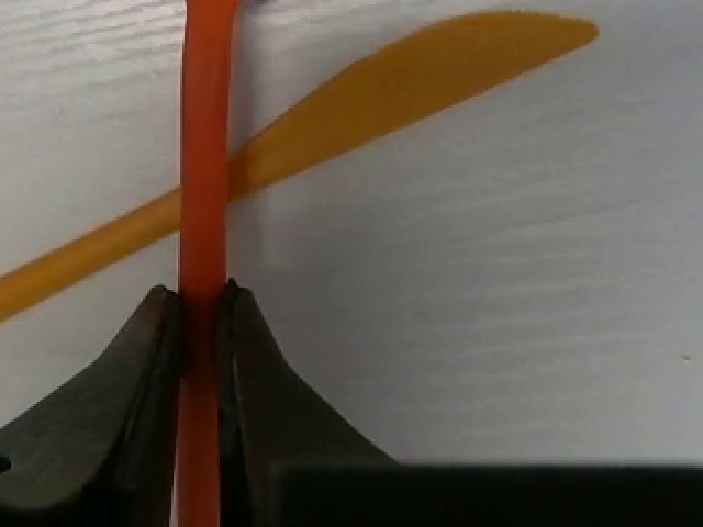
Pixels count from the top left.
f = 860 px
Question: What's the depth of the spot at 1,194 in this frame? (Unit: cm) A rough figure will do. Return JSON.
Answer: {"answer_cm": 15}

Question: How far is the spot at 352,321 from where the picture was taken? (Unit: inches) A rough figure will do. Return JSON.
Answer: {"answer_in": 6}

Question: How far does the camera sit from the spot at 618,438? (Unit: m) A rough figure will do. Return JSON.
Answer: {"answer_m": 0.17}

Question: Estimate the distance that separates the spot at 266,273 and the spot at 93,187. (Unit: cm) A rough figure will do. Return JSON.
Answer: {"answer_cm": 4}

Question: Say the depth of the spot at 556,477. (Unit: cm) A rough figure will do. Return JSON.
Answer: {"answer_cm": 4}

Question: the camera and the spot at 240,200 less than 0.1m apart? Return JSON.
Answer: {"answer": false}

